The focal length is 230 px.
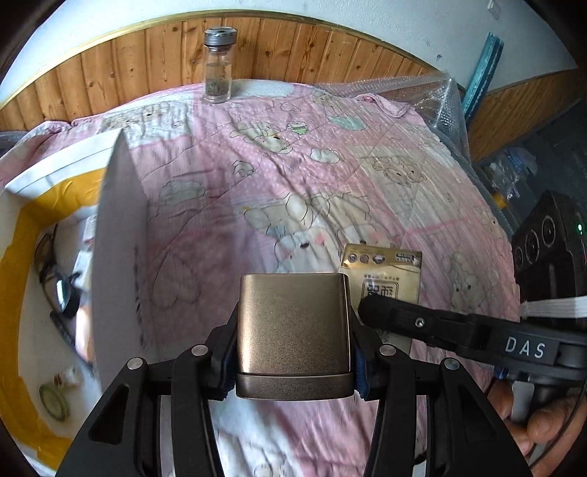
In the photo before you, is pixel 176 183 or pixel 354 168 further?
pixel 354 168

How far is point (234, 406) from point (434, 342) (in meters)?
0.179

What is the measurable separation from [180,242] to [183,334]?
106 mm

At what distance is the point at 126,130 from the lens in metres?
0.328

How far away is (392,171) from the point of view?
1.316 ft

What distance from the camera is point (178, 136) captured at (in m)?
0.335

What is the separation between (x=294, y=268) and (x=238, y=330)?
0.572 feet

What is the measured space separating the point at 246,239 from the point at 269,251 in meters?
0.031

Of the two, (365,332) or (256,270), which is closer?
(365,332)

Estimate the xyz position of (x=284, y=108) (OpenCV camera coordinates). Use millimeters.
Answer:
(-21, -320, 446)

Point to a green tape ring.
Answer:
[53, 402]

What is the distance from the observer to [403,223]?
331mm

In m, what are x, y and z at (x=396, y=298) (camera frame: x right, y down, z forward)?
(0.060, 0.030, 0.121)

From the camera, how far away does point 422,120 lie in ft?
1.948

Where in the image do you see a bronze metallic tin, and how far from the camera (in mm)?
(291, 330), 80 mm

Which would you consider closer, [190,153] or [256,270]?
[256,270]

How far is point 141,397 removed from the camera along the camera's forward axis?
1.87 inches

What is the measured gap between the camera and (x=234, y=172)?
1.021 ft

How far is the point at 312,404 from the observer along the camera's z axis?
183 mm
